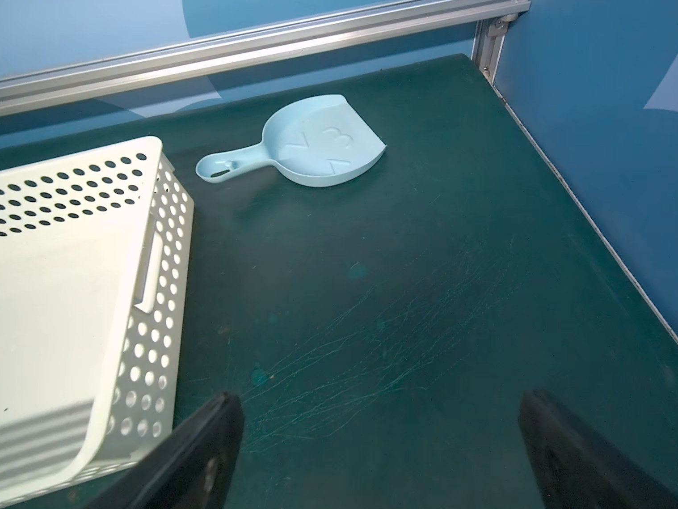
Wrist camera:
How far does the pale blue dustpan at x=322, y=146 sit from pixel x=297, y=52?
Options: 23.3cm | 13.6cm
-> 13.6cm
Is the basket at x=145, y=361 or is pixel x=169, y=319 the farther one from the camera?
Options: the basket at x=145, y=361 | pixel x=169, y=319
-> pixel x=169, y=319
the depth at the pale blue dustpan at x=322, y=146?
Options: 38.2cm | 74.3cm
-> 38.2cm
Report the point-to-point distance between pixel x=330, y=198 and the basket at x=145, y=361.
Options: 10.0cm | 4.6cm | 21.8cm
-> 21.8cm
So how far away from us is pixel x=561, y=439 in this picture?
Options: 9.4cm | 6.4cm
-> 6.4cm
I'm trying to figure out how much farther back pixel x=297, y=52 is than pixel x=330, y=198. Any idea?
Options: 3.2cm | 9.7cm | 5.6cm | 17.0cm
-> 5.6cm
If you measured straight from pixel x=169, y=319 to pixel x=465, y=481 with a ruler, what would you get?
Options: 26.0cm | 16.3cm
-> 26.0cm
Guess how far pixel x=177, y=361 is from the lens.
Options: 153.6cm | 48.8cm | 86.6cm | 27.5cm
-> 27.5cm
